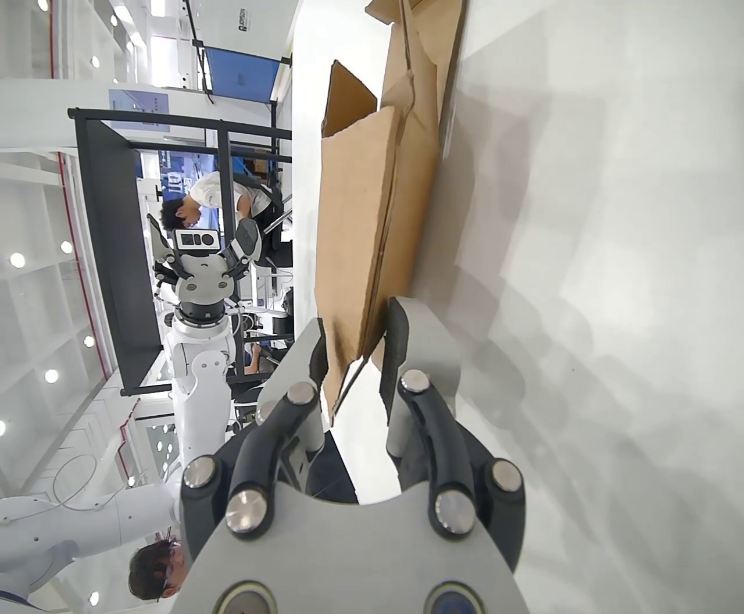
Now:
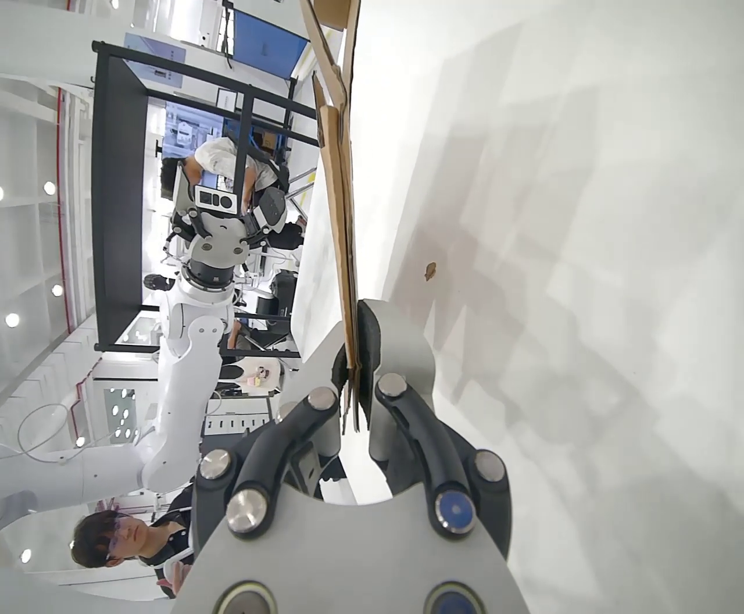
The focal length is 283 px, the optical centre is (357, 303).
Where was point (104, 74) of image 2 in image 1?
[84, 138]
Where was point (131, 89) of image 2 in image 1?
[114, 145]
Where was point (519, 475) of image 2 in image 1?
hidden
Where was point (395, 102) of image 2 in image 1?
hidden
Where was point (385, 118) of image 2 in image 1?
hidden
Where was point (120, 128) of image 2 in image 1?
[110, 184]
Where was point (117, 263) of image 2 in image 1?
[130, 310]
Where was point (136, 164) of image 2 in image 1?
[132, 214]
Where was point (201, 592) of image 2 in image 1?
on the gripper
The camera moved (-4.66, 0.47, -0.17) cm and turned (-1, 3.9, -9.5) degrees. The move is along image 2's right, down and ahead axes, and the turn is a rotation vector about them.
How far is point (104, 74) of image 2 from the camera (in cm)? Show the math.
Same point in image 1: (84, 138)
Lens distortion: too large to triangulate
Depth by eye ~ 61.0 cm
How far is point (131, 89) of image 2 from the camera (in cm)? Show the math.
Same point in image 1: (114, 145)
Lens distortion: too large to triangulate
Depth by eye ~ 74.9 cm
